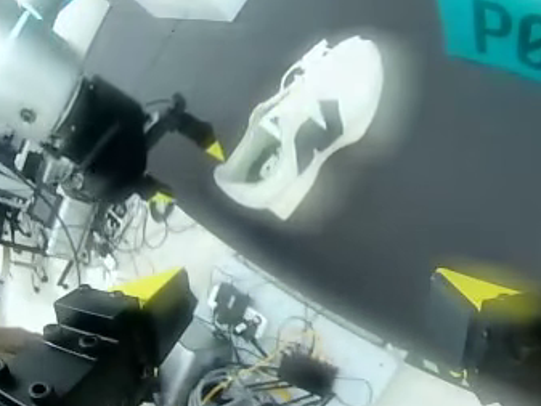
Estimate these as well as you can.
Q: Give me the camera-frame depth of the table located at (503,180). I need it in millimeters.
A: 336 millimeters
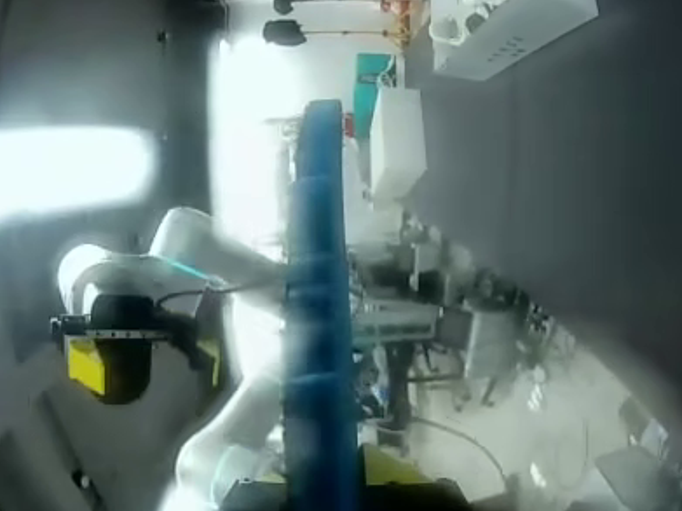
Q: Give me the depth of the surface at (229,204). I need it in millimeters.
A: 4373 millimeters
